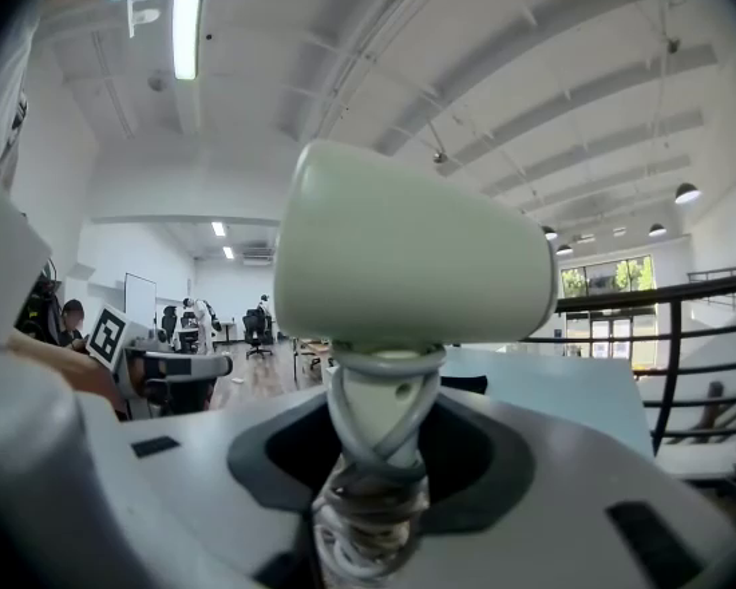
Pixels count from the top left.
Input: Depth estimate for the spot at pixel (245, 133), please.
Output: 2.14 m
Input: What's farther from the viewpoint: the spot at pixel (514, 374) or the spot at pixel (287, 173)?
Output: The spot at pixel (287, 173)
Input: please estimate depth for the spot at pixel (281, 202)
Output: 2.31 m
Input: i need the depth for the spot at pixel (463, 115)
Output: 2.31 m
Input: What depth does the camera see the spot at pixel (355, 102) at?
Output: 2.13 m
Input: Compute the depth of the spot at pixel (525, 119) in camera coordinates.
Output: 2.08 m
Input: Find the distance between the spot at pixel (525, 119) and the spot at pixel (245, 133).
Output: 4.39 m
Input: For the log: distance between the spot at pixel (355, 102) and the spot at pixel (514, 374)?
Output: 3.43 m
